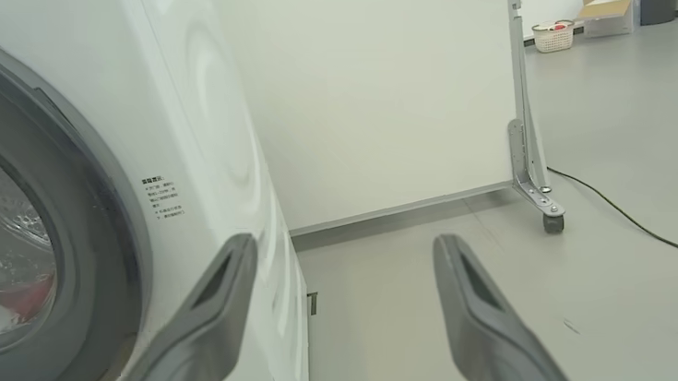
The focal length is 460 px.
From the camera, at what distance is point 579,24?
221.4cm

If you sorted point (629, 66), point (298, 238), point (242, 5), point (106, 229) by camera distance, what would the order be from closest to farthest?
point (106, 229) < point (242, 5) < point (298, 238) < point (629, 66)

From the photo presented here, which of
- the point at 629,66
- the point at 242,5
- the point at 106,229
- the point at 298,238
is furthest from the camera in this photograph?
the point at 629,66

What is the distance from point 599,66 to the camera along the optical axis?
171.7cm

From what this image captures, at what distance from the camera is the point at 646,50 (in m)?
1.74

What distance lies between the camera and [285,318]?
596mm

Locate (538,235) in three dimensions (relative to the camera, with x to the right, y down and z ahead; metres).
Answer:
(0.371, 0.084, 0.864)

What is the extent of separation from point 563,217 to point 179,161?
77.6 centimetres

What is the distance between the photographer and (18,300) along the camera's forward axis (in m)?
0.47

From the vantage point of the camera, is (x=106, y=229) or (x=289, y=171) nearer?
(x=106, y=229)

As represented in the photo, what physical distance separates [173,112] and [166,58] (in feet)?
0.16

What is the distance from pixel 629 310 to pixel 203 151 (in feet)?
2.00

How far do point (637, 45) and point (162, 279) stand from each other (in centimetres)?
205.2

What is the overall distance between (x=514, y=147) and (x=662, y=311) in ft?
1.42

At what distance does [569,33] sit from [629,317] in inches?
75.67

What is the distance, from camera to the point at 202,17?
0.54 meters

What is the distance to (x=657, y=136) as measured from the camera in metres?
1.10

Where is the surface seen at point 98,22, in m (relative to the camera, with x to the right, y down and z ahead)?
(-0.176, -0.123, 0.328)

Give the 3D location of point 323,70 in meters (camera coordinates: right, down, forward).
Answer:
(-0.032, -0.233, 0.890)

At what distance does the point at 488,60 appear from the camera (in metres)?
0.91

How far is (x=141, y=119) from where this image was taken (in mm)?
357

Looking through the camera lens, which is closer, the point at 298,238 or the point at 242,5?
the point at 242,5

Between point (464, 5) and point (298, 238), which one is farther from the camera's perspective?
point (298, 238)
